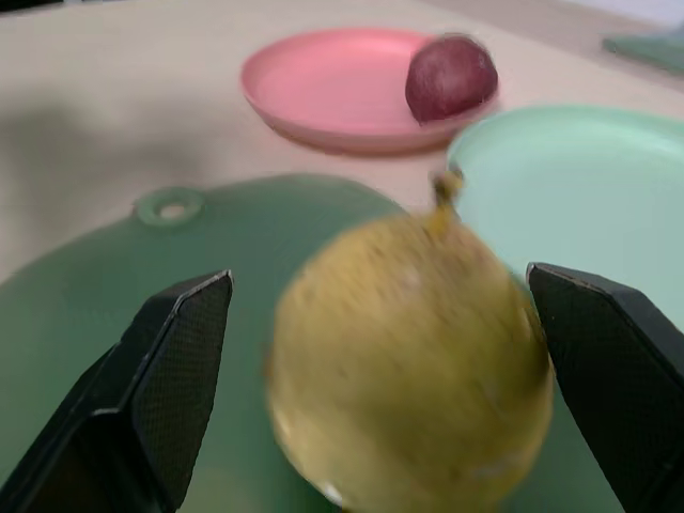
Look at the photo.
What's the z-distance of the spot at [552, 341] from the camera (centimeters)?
The spot at [552, 341] sits about 8.9 cm away.
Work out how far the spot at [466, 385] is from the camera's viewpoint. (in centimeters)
Depth: 7.5 cm.
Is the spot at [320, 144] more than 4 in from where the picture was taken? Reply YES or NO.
YES
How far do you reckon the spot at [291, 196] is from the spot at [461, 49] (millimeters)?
Roughly 147 mm.
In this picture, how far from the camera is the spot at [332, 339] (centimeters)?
Estimated at 8.2 cm.
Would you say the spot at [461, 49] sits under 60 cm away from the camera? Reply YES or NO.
YES
